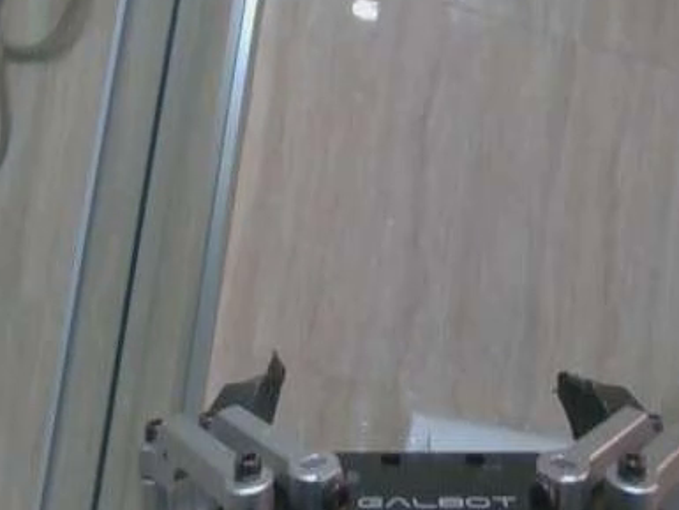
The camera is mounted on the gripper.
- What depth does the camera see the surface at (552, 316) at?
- It's 109.3 centimeters away.
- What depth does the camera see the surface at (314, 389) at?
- It's 108.8 centimeters away.
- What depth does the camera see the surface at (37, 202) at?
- It's 110.6 centimeters away.
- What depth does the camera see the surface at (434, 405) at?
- It's 109.1 centimeters away.
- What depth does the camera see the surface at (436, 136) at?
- It's 112.1 centimeters away.
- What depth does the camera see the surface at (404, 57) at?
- It's 112.8 centimeters away.
